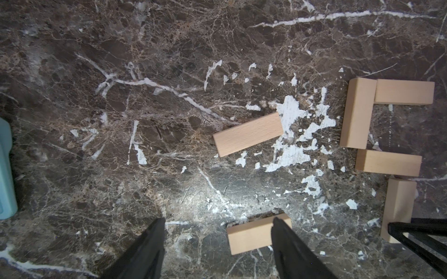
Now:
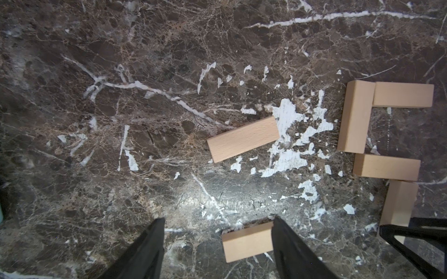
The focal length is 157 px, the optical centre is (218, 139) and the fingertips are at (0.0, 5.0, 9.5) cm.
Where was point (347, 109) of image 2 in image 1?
[350, 106]
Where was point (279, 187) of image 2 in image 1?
[282, 181]
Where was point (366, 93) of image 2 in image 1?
[368, 91]
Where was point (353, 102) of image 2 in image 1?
[355, 99]
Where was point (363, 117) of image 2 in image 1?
[365, 113]
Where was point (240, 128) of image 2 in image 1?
[245, 123]
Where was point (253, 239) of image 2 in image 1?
[257, 232]
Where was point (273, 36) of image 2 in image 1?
[277, 35]
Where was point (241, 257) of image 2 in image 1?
[246, 250]
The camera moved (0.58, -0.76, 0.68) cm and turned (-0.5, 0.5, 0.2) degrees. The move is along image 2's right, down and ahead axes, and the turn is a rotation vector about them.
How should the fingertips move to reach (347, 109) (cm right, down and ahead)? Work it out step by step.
Match in image 1: (350, 106)
Lens distortion: small
Without the rotation = (350, 106) rotated by (0.5, -0.5, -0.2) degrees = (348, 104)
Parallax in y = 104 - 109 = -5 px, too small to triangulate
Depth ≈ 21.2 cm
Right of the camera ≈ 17.6 cm
Down from the camera ≈ -3.9 cm
From the fingertips = (right, down, depth) - fingertips = (17.6, -3.9, 21.2) - (0.0, 5.0, 9.5) = (17.6, -8.9, 11.7) cm
Is that point where the fingertips would close? no
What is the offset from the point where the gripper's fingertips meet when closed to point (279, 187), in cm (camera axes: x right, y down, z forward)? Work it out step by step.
Match in image 1: (282, 181)
Lens distortion: small
Without the rotation = (282, 181) rotated by (0.5, -0.5, -0.2) degrees = (280, 179)
Parallax in y = 179 - 187 = -8 px, too small to triangulate
Depth ≈ 22.0 cm
Right of the camera ≈ 8.5 cm
Down from the camera ≈ 6.3 cm
From the fingertips = (right, down, depth) - fingertips = (8.5, 6.3, 22.0) - (0.0, 5.0, 9.5) = (8.5, 1.3, 12.5) cm
Is that point where the fingertips would close? no
